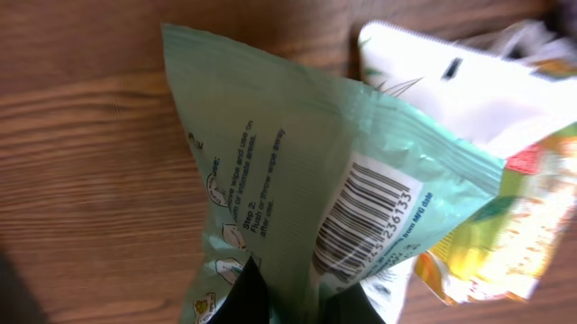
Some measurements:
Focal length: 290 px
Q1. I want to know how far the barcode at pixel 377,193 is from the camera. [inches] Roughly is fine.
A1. Around 2 inches.

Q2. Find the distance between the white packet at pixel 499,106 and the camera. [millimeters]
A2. Around 95 millimeters.

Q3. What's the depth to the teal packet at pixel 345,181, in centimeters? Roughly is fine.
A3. Around 6 centimeters.

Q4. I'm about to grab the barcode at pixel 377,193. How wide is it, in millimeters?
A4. Around 15 millimeters.

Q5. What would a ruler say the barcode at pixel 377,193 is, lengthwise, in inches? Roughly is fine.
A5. Around 1 inch.

